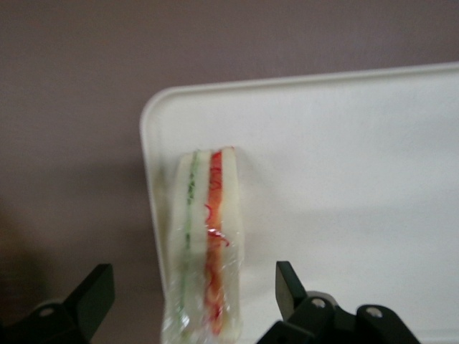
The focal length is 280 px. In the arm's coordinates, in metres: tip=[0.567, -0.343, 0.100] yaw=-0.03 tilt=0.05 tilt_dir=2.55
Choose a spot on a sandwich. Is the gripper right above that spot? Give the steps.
Sandwich: pixel (204, 251)
Spot straight below the gripper: (215, 245)
Gap right in the image ≈ -0.008 m
Gap up in the image ≈ -0.003 m
Image right, in the arm's axes = (cos(yaw), sin(yaw)) = (cos(-0.03), sin(-0.03)) = (1.000, -0.030)
Image up, in the arm's axes = (-sin(yaw), cos(yaw)) = (0.030, 1.000)
Move = gap right * image right + gap up * image up = -0.008 * (1.000, -0.030) + (-0.003) * (0.030, 1.000) = (-0.008, -0.003) m
Goal = tip + move = (0.567, -0.343) + (-0.008, -0.003) = (0.559, -0.346) m
Length of the move = sqrt((-0.008)^2 + (-0.003)^2) = 0.009 m
Lined up (within 0.02 m)? 0.009 < 0.02, so yes
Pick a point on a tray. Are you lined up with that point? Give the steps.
Tray: pixel (344, 185)
Spot straight below the gripper: (215, 245)
Gap right in the image ≈ 0.112 m
Gap up in the image ≈ 0.029 m
Image right, in the arm's axes = (cos(yaw), sin(yaw)) = (cos(-0.03), sin(-0.03)) = (1.000, -0.030)
Image up, in the arm's axes = (-sin(yaw), cos(yaw)) = (0.030, 1.000)
Move = gap right * image right + gap up * image up = 0.112 * (1.000, -0.030) + 0.029 * (0.030, 1.000) = (0.113, 0.026) m
Goal = tip + move = (0.567, -0.343) + (0.113, 0.026) = (0.680, -0.317) m
Length of the move = sqrt(0.113^2 + 0.026^2) = 0.116 m
Lined up (within 0.02 m)? 0.116 >= 0.02, so no
